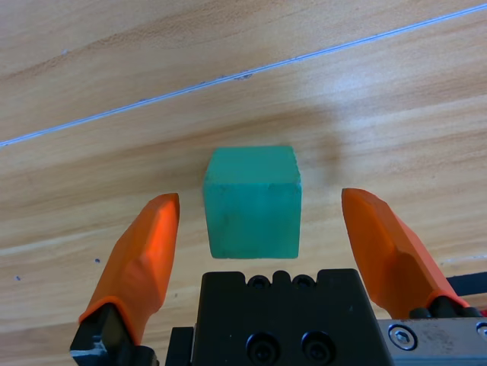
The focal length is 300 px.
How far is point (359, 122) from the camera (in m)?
0.146
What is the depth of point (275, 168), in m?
0.131
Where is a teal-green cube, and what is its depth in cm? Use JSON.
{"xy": [253, 183], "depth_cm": 12.0}
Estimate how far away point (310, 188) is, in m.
0.166
